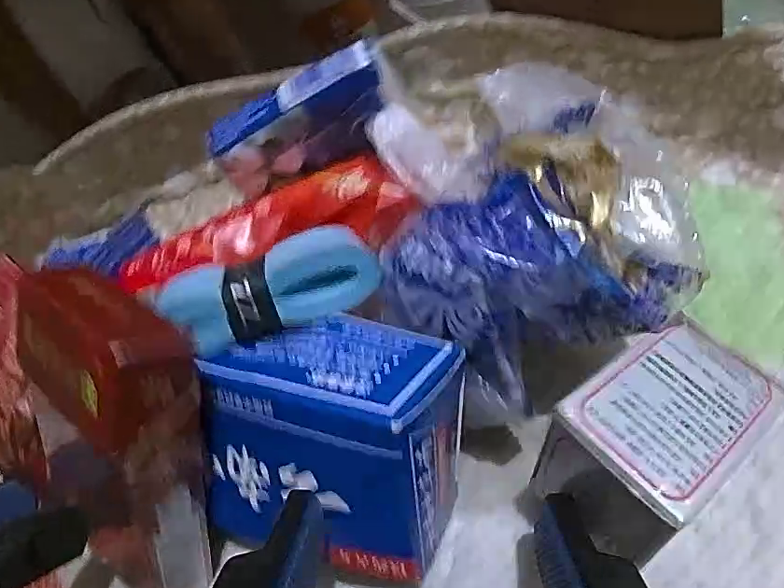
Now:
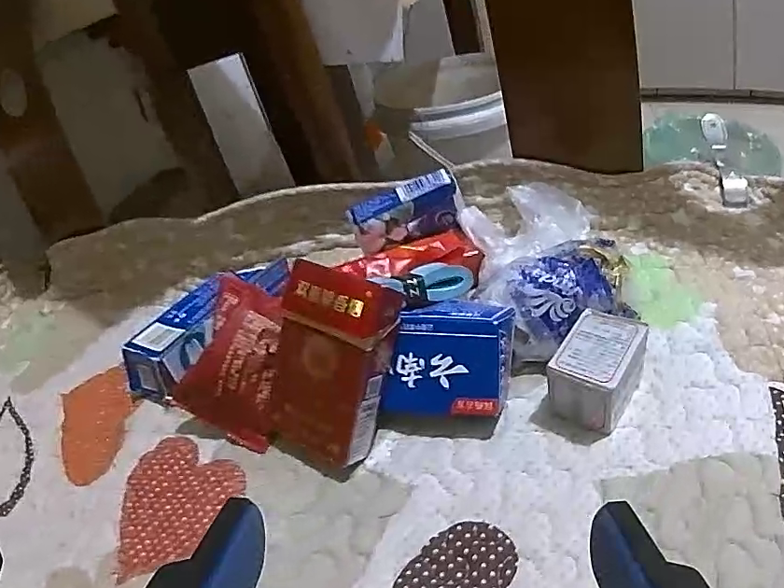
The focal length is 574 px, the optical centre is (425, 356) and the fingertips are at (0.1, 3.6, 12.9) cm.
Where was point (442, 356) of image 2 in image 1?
[297, 469]
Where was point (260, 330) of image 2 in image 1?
[21, 377]
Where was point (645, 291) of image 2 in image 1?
[736, 266]
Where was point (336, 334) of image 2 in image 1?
[78, 431]
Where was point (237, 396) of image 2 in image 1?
[27, 468]
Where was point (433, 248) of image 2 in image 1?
[335, 190]
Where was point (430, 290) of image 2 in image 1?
[286, 302]
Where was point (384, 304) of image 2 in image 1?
[137, 383]
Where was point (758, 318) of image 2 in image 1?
out of view
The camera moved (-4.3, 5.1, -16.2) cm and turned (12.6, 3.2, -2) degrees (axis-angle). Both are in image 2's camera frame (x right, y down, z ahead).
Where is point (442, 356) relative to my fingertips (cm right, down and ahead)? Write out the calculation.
In image 1: (297, 469)
Lens distortion: small
With the camera's turn undone = (297, 469) rotated by (-12.6, -3.2, 2) degrees = (246, 606)
Disparity in y = 606 - 356 = 250 px
Pixels from centre = 606 - 356 = 250 px
Depth = (focal length * move down - pixels from centre * move ahead) / disparity = (574 * 5.1 - 250 * (-16.2)) / 250 = (2927.4 - (-4050)) / 250 = 6977.4 / 250 = 27.9 cm
Right of the camera = (x - centre x) * depth / focal length = (442 - 425) * 27.9 / 574 = 0.8 cm
Down from the camera = (y - centre y) * depth / focal length = (356 - 356) * 27.9 / 574 = 0.0 cm
Offset = (right, down, depth) - fingertips = (0.8, 0.0, 27.9) - (0.1, 3.6, 12.9) = (0.7, -3.6, 15.0) cm
Would the fingertips close on that exact spot? no
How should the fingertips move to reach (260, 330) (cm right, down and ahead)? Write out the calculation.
In image 1: (21, 377)
Lens distortion: too large to triangulate
Depth by eye ~ 29.6 cm
Right of the camera ~ -8.8 cm
Down from the camera ~ -1.4 cm
Offset = (right, down, depth) - fingertips = (-8.8, -1.4, 29.6) - (0.1, 3.6, 12.9) = (-8.9, -5.0, 16.7) cm
Would the fingertips close on that exact spot? no
